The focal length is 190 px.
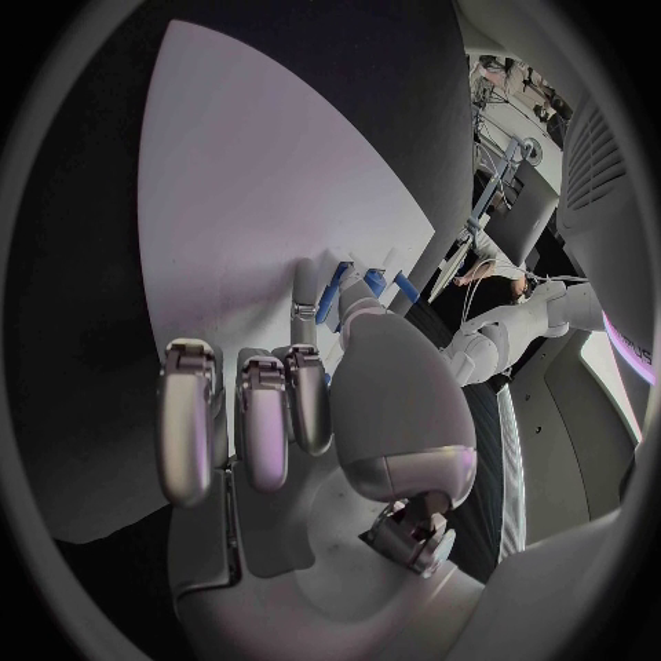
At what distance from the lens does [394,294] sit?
34.9 centimetres

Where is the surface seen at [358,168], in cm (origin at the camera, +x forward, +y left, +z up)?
(10.1, -2.1, 8.2)

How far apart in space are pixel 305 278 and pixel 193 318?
0.07m

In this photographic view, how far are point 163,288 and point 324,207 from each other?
9.4 centimetres

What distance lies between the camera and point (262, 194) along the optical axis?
0.07 m

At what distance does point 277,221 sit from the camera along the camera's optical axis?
9.0 cm

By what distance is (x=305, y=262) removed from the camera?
11.9 cm

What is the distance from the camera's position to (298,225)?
0.328ft

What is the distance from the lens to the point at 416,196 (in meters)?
0.17

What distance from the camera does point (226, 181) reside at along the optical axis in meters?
0.06

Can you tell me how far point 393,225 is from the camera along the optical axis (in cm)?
17.4

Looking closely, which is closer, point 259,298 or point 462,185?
point 259,298

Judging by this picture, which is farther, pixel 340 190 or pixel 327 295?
pixel 327 295

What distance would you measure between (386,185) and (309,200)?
3.02 inches

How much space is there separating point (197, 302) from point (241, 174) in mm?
55

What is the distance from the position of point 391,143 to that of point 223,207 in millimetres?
120

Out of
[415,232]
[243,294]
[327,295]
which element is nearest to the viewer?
[243,294]

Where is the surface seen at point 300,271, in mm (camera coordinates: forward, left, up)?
(119, 16, 30)

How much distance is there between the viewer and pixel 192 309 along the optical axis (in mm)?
82

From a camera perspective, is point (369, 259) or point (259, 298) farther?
point (369, 259)

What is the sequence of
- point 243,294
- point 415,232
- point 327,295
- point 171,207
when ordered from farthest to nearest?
point 415,232, point 327,295, point 243,294, point 171,207

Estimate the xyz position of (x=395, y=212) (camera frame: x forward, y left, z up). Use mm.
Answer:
(163, -70, 92)

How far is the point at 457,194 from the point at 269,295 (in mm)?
395
